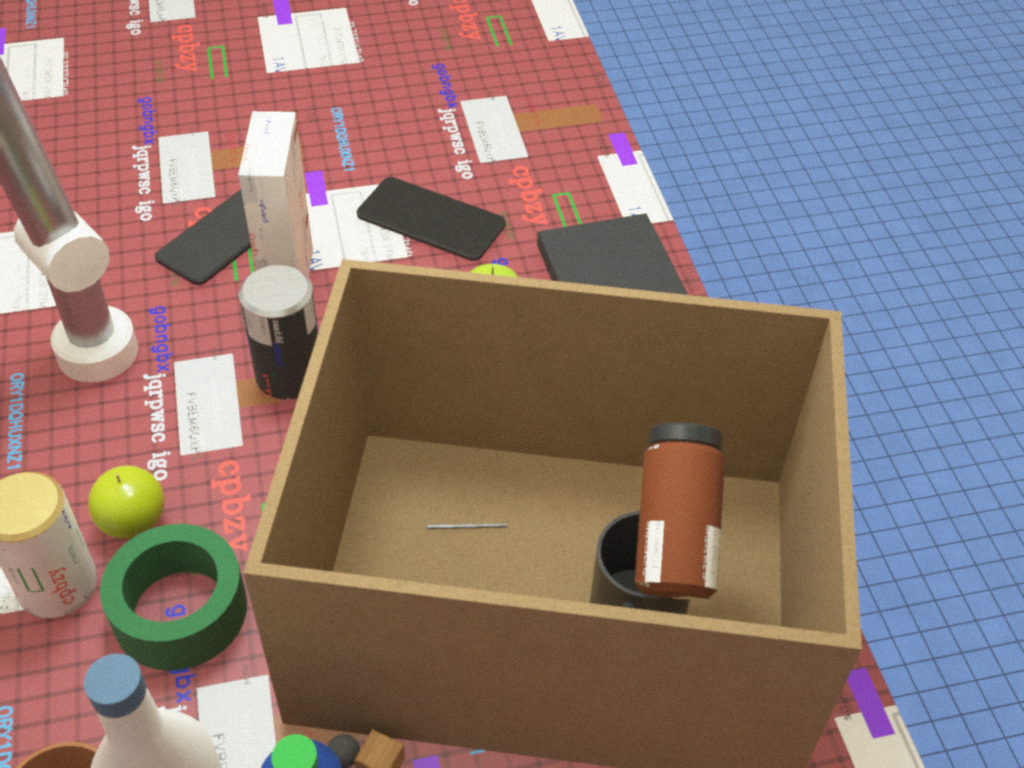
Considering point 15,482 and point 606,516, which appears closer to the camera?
point 15,482

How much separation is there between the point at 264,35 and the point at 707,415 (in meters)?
0.842

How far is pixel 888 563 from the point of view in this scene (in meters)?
1.935

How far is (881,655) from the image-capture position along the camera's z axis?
72.10 inches

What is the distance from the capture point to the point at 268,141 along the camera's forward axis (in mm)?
1174

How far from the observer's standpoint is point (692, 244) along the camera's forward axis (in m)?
2.396

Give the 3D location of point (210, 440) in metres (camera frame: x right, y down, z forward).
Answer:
(-0.281, 0.053, 1.169)

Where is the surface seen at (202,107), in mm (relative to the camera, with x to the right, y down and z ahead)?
(-369, -329, 1495)

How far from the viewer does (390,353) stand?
108.1 cm

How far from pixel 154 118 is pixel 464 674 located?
87.8 cm

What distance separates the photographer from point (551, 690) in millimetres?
888

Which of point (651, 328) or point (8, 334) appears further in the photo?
point (8, 334)

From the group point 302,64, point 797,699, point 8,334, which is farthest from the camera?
point 302,64

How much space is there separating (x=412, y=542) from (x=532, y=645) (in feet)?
0.902

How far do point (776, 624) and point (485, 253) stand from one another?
0.513m

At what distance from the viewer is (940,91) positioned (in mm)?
2732

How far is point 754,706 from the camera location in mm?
868

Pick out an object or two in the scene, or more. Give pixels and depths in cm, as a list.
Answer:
- box (276, 193): 115.9 cm
